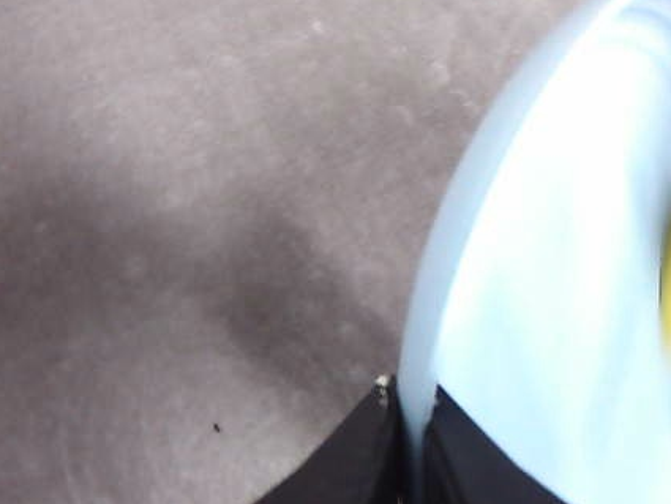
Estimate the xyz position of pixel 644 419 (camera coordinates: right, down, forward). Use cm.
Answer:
(7.9, 4.3, 17.6)

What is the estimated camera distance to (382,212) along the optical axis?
0.364 metres

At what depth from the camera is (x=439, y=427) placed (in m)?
0.107

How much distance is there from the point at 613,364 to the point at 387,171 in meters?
0.222

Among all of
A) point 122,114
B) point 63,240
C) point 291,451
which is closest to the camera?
point 291,451

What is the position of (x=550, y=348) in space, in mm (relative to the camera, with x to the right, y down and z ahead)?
(48, 22, 157)

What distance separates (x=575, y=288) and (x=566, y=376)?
0.80 inches

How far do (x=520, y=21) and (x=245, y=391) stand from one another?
0.933 ft

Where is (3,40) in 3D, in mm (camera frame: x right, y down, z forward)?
(-157, -101, 362)

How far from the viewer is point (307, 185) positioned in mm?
361

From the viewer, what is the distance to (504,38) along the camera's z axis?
43.1 centimetres

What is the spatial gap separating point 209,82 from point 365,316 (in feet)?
0.477

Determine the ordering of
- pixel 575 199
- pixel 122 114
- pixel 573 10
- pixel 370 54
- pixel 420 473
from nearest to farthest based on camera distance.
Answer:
pixel 420 473 → pixel 575 199 → pixel 122 114 → pixel 370 54 → pixel 573 10

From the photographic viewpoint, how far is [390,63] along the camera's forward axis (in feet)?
1.331

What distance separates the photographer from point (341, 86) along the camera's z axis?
392mm

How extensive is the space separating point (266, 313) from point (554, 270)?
0.191 metres

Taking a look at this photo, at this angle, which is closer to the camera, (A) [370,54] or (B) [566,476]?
(B) [566,476]

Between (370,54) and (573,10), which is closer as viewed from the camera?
(370,54)

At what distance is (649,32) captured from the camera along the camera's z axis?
159mm

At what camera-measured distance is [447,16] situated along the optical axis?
16.87 inches

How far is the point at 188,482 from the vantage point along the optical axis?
0.965 feet

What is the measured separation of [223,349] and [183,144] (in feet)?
0.346

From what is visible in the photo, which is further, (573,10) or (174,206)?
(573,10)
